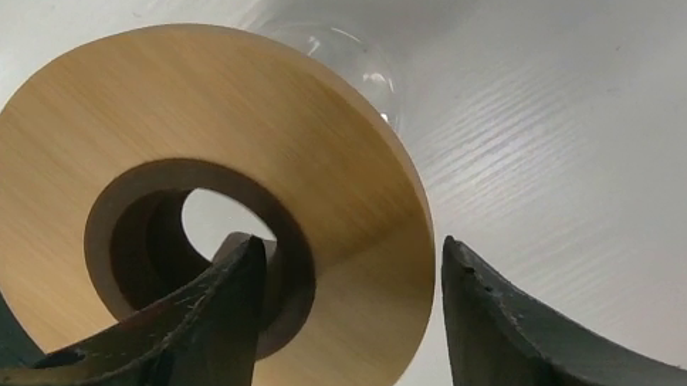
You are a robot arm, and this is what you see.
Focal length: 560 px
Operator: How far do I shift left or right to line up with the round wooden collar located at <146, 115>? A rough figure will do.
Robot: 0.05 meters left
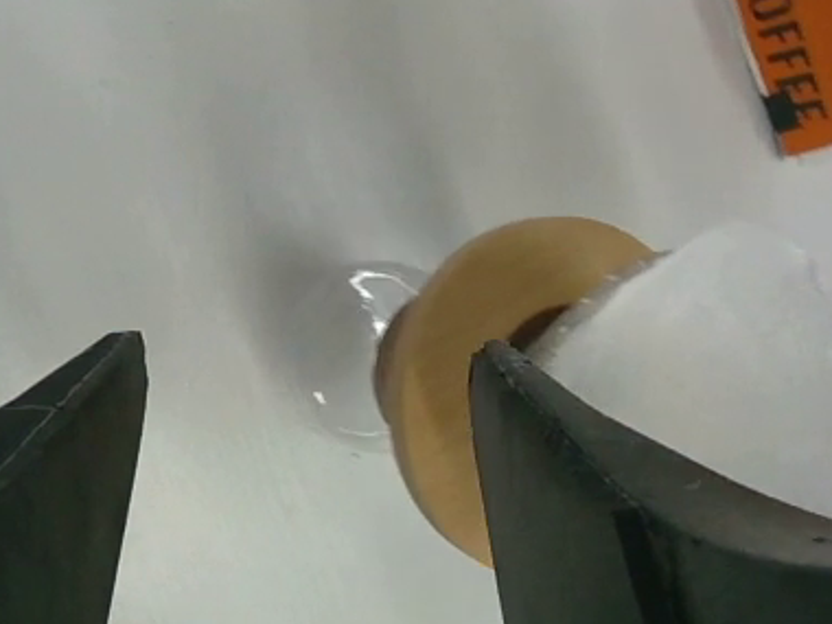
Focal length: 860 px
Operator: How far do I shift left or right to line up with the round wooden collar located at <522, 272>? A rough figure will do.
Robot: 0.07 meters right
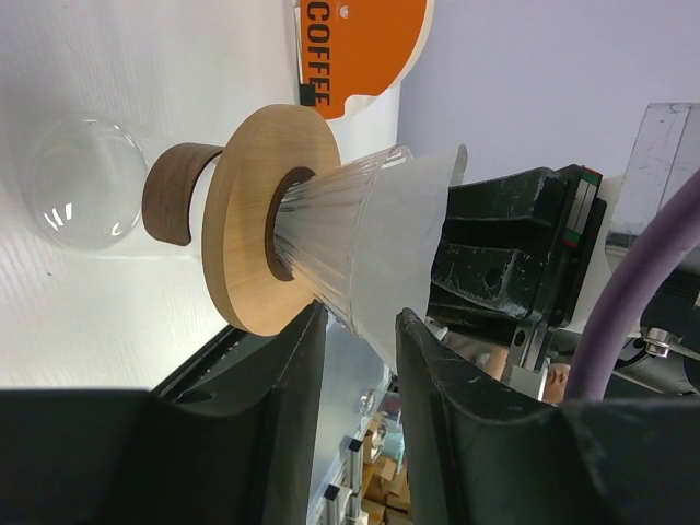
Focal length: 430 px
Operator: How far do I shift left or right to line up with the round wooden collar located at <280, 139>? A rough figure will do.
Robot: 0.04 meters left
